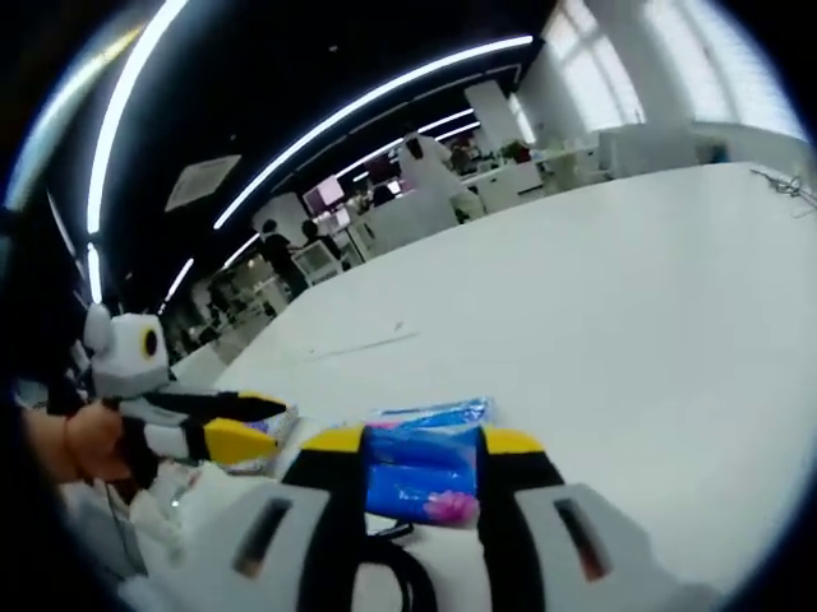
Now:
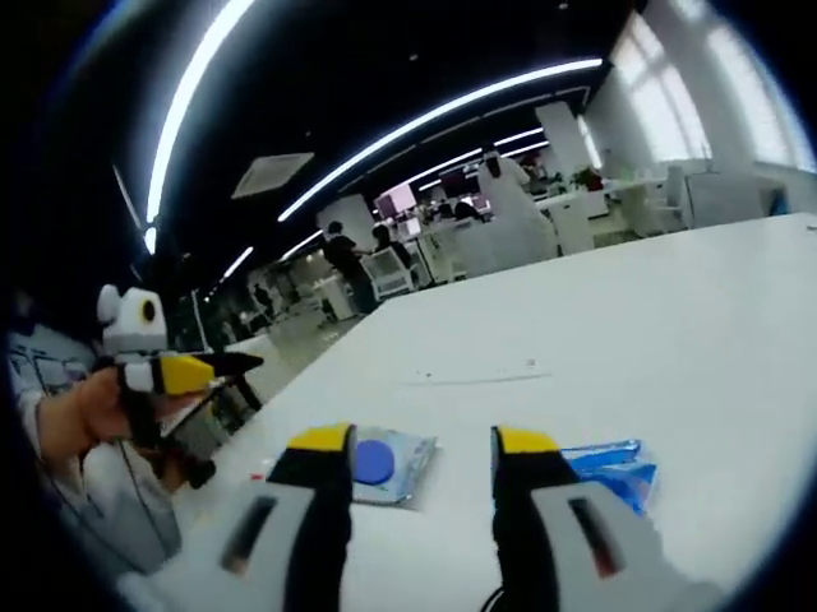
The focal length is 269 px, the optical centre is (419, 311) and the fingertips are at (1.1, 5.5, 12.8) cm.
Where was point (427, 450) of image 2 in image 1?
[284, 419]
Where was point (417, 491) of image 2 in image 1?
[277, 460]
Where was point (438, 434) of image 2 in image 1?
[300, 404]
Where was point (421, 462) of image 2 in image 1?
[278, 430]
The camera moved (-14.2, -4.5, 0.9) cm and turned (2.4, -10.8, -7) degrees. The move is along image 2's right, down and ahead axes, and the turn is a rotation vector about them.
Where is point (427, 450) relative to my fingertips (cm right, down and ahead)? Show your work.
Same point in image 1: (284, 419)
Lens distortion: too large to triangulate
Depth ≈ 30.9 cm
Right of the camera ≈ 0.9 cm
Down from the camera ≈ 17.8 cm
From the fingertips = (right, down, depth) − fingertips = (0.9, 17.8, 30.9) − (1.1, 5.5, 12.8) = (-0.2, 12.3, 18.1) cm
Would closing now pinch that exact spot? no
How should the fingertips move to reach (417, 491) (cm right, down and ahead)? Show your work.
Same point in image 1: (277, 460)
Lens distortion: too large to triangulate
Depth ≈ 27.2 cm
Right of the camera ≈ -0.3 cm
Down from the camera ≈ 21.9 cm
From the fingertips = (right, down, depth) − fingertips = (-0.3, 21.9, 27.2) − (1.1, 5.5, 12.8) = (-1.4, 16.4, 14.4) cm
Would closing now pinch that exact spot? no
